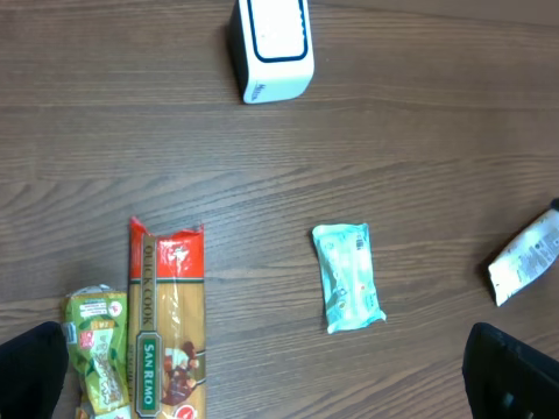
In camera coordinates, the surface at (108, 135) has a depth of 0.43 m.
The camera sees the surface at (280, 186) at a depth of 0.49 m.
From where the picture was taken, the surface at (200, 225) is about 0.45 m away.
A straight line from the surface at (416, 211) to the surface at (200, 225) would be 0.31 m long.
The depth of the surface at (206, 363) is 0.42 m.
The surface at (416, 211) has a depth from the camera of 0.56 m.
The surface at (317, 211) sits 0.50 m from the camera.
